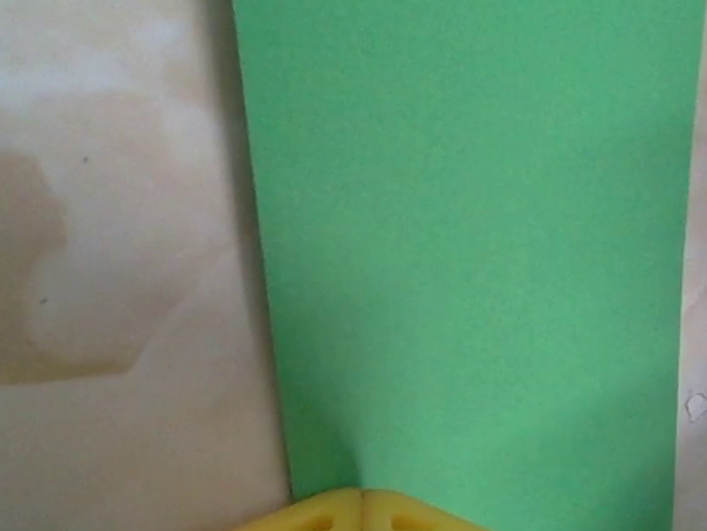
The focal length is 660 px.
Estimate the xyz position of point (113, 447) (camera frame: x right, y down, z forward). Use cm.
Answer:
(-2.7, 2.0, 7.2)

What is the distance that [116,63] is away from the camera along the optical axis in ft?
0.219

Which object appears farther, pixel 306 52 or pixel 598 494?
pixel 598 494

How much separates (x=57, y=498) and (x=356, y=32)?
0.208 feet

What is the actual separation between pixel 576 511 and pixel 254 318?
0.084 meters

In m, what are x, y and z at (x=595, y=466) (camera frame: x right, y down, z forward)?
(0.048, 0.040, 0.129)

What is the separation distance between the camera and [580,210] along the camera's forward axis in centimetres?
11.3

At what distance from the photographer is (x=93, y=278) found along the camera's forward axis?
68mm

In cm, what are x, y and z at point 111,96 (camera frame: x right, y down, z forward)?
(-2.4, -1.7, 6.7)

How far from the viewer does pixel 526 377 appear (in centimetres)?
11.2

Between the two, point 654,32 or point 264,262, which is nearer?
point 264,262

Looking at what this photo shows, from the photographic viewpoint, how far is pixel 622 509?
0.452ft

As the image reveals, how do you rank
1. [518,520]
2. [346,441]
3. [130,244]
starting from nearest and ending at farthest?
[130,244] < [346,441] < [518,520]

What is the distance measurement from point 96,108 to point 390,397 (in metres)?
0.054

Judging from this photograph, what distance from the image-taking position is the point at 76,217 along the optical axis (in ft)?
0.218

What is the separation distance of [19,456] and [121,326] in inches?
0.65

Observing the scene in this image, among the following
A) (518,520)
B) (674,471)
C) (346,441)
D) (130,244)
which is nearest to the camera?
(130,244)

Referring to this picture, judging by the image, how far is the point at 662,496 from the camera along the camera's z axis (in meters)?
0.148

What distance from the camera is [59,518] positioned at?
7.0cm

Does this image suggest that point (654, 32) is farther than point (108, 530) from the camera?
Yes

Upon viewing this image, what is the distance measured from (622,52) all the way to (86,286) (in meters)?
0.095

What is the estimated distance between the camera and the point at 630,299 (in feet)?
0.417
